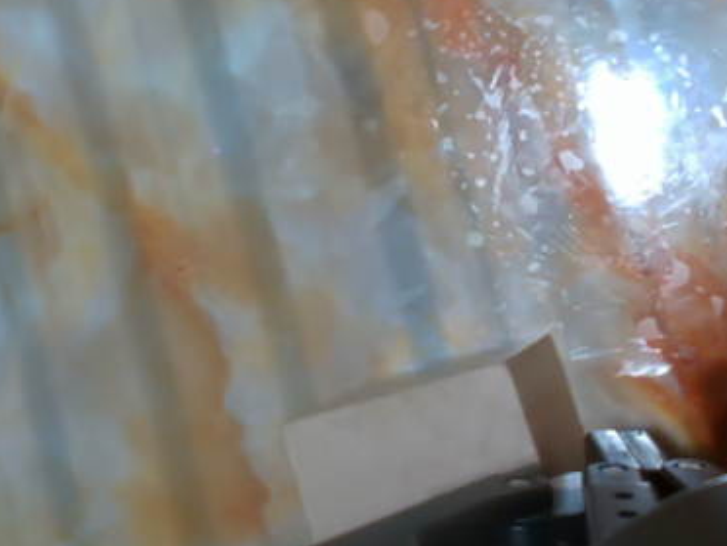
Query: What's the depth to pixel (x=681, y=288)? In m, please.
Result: 0.240 m
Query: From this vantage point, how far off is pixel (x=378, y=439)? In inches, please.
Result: 8.2 in
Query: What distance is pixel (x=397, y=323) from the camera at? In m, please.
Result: 0.269 m
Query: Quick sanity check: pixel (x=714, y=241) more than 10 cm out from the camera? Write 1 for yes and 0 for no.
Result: 1
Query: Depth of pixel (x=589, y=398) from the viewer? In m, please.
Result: 0.250 m
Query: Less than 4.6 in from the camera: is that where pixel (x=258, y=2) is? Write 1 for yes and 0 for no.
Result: 0
